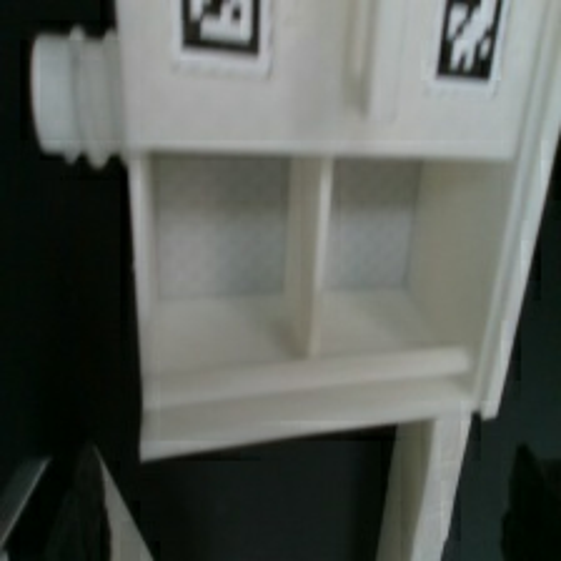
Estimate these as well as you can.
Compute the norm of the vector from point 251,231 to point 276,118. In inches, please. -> 2.7 inches
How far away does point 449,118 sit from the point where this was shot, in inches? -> 4.9 inches
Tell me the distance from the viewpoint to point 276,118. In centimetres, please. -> 11.1 centimetres
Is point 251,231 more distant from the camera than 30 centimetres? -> nope
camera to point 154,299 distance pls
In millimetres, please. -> 140 millimetres
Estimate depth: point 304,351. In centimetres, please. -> 15.2 centimetres
